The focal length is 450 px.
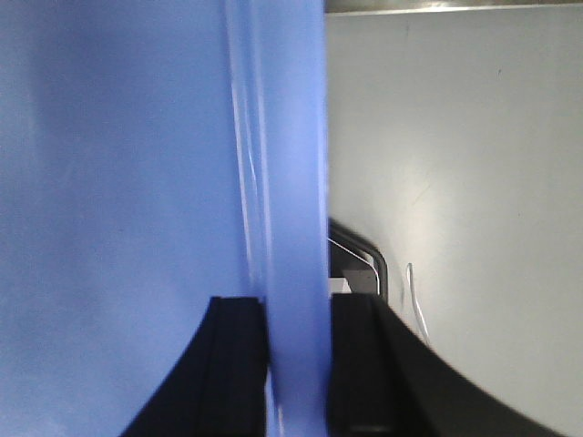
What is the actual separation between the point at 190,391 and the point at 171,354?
0.133 meters

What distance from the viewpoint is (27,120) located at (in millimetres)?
188

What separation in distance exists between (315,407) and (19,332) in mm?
163

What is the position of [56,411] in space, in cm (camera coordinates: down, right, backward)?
(9.5, -10.6, -20.5)

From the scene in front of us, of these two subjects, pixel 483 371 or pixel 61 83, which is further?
pixel 483 371

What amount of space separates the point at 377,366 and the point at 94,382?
0.165 meters

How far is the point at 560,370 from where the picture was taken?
107.9 centimetres

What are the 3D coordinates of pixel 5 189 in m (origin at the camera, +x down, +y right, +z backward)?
(-0.006, -0.121, -0.193)

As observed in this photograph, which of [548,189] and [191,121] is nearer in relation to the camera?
[191,121]

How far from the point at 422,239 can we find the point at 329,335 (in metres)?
0.901

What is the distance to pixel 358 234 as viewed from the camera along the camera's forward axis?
124.3 centimetres

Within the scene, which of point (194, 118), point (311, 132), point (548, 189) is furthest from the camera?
point (548, 189)

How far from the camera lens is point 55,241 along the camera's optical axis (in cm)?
19.5

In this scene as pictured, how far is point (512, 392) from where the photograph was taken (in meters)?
1.098

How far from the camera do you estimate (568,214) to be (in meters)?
1.046

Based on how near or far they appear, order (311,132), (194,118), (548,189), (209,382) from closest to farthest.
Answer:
1. (209,382)
2. (311,132)
3. (194,118)
4. (548,189)

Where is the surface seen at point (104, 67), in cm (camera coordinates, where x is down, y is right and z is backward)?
(-5.5, -7.6, -18.4)

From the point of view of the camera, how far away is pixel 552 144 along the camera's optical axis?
999 mm

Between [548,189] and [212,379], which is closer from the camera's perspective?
[212,379]

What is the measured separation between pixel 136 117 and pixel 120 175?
2.5 centimetres

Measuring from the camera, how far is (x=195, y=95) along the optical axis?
0.183 meters

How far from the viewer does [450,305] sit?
0.968 meters

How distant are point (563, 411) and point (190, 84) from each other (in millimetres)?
1306
